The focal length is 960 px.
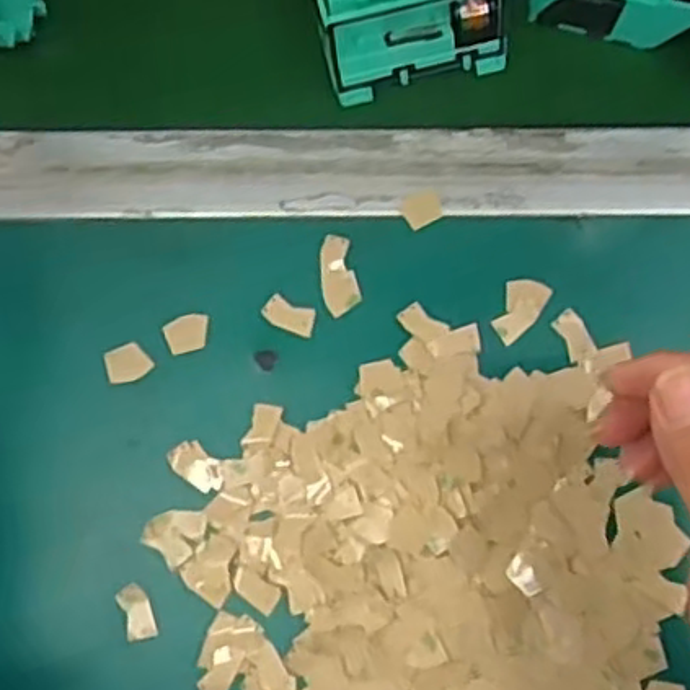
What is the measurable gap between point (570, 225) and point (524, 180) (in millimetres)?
26

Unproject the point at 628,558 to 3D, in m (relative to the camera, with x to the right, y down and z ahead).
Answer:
(0.108, 0.081, 0.362)

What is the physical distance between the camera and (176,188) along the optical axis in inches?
15.45

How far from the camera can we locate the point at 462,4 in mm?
379

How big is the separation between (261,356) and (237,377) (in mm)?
13

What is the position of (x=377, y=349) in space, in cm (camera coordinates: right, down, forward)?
(1.3, 0.2, 37.9)

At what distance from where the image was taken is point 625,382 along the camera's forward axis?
284 millimetres

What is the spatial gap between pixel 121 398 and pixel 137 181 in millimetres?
89

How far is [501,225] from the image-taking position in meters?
0.39

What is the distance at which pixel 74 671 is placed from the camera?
37.5cm

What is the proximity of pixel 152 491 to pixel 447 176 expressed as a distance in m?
0.17

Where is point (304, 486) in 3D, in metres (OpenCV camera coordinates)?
(-0.015, 0.054, 0.367)

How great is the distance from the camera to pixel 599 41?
40.4 centimetres

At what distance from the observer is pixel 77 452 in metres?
0.38

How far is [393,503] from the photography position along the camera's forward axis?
0.36 metres

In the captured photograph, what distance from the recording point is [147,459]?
37.6 centimetres

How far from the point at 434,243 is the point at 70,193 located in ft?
0.49

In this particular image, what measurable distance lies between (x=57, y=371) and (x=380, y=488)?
0.14 m

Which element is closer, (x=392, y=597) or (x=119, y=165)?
(x=392, y=597)
